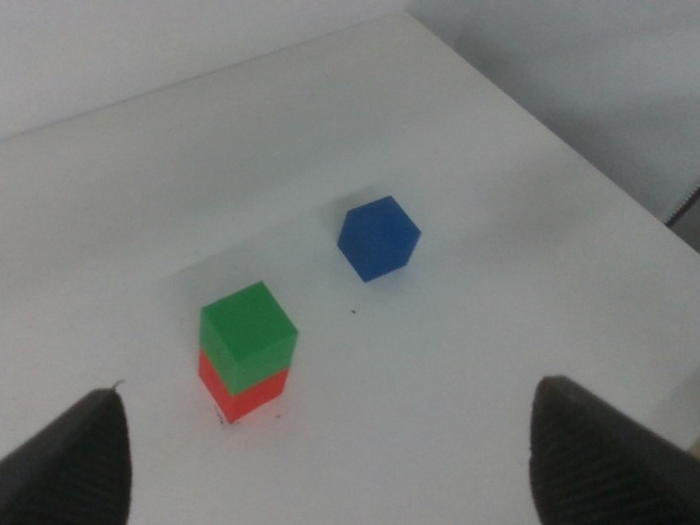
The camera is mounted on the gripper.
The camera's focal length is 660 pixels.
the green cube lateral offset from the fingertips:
left 4.5 cm
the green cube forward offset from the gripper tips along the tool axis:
30.2 cm
